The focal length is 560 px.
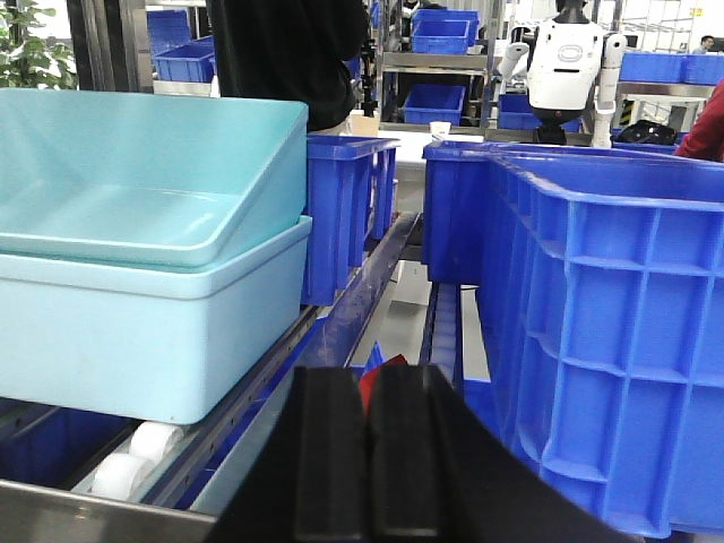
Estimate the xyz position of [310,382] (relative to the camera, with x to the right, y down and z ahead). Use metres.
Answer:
(-0.010, 0.025, 0.106)

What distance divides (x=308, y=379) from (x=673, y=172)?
23.67 inches

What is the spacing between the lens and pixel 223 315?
1.209ft

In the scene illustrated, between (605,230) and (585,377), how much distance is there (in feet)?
0.238

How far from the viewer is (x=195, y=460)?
0.353m

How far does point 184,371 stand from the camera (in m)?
0.348

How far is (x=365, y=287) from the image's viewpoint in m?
0.613

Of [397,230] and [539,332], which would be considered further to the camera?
[397,230]

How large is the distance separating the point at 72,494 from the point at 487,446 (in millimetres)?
258

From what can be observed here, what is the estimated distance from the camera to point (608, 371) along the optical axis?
26.4 cm

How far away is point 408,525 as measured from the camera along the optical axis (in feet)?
0.240

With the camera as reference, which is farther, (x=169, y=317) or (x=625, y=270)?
(x=169, y=317)

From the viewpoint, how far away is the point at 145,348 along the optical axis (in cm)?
34.3

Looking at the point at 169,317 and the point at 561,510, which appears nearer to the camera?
the point at 561,510

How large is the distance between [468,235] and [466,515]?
0.637 metres

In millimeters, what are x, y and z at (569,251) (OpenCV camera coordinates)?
(93, 0, 255)

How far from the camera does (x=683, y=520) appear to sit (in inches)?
11.07
